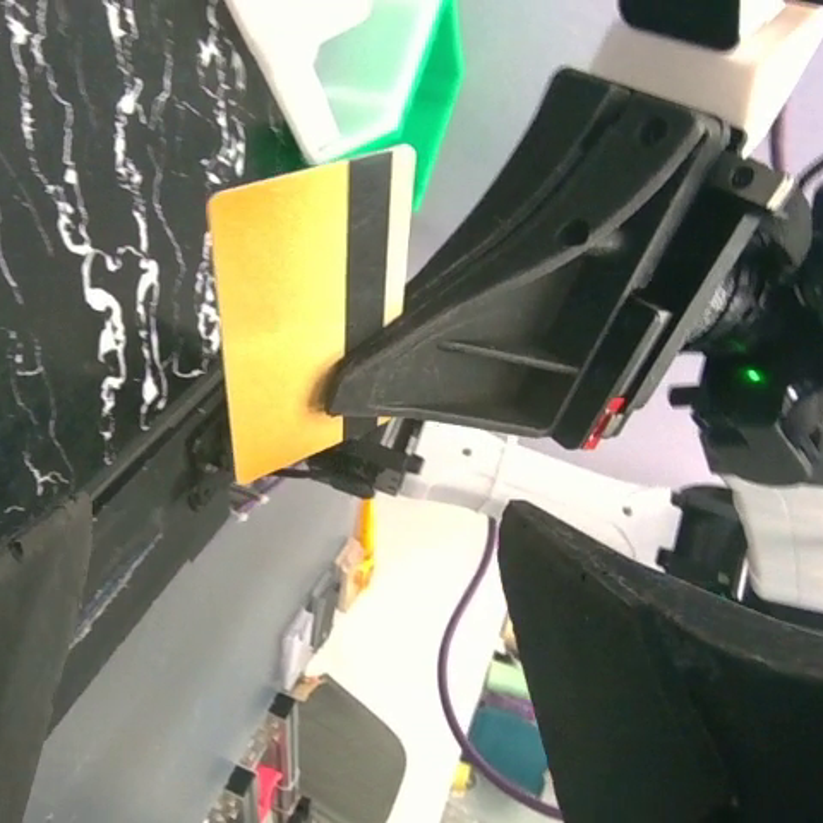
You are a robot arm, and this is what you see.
Distance from the fingertips to the thin credit card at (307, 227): 7 centimeters.
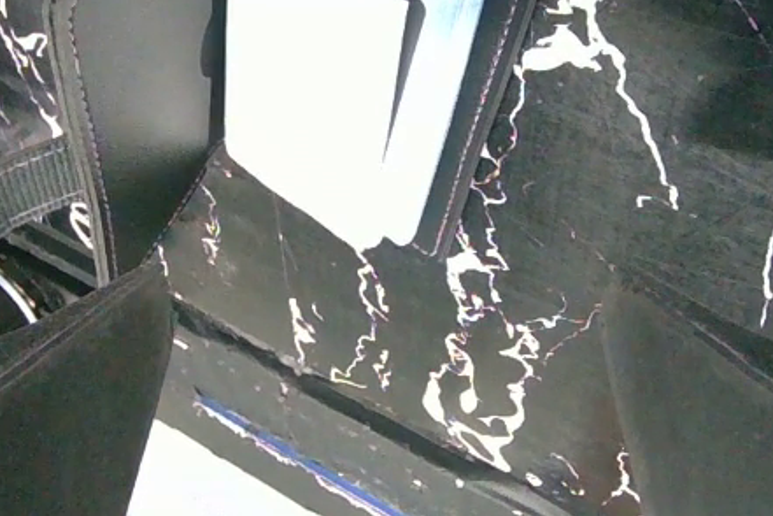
Distance from the fingertips to the black stitched case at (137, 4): 8 centimeters.
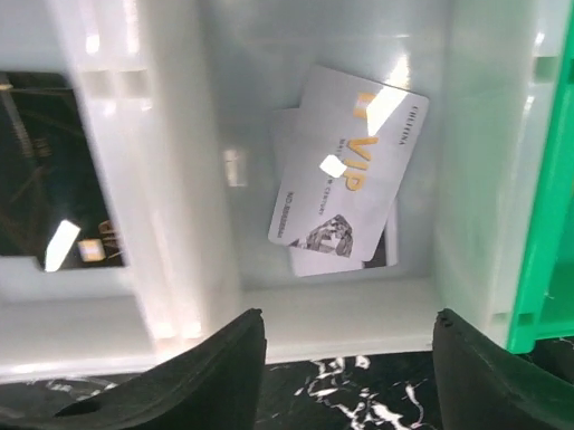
Distance from the fingertips to the black VIP card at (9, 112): 17 centimeters.
